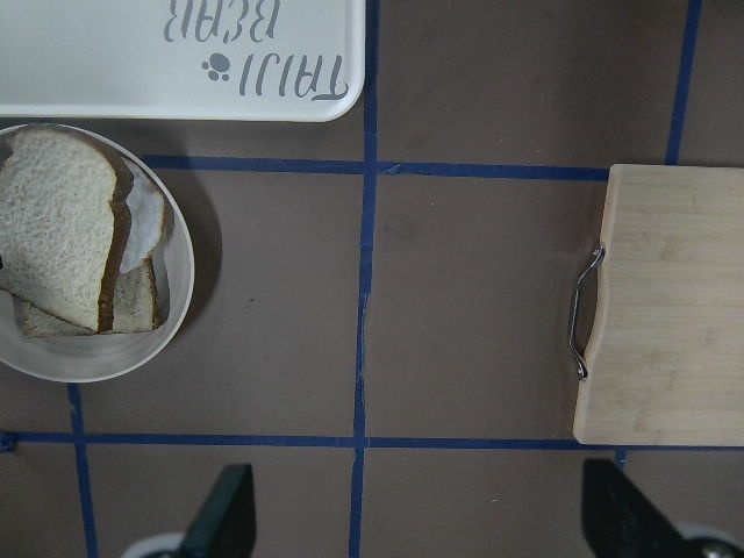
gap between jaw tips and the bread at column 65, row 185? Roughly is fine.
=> Around 35 centimeters, I'd say.
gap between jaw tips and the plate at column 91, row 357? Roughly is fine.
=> Around 38 centimeters, I'd say.
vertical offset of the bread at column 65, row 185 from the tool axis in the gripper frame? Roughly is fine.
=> Shift 10 centimeters up.
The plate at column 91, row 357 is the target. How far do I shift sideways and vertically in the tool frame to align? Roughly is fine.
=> The gripper should go 25 centimeters left and 3 centimeters down.
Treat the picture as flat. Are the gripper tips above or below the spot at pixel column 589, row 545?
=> The gripper tips appear above the spot at pixel column 589, row 545 in the picture.
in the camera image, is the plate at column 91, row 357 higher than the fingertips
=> Yes.
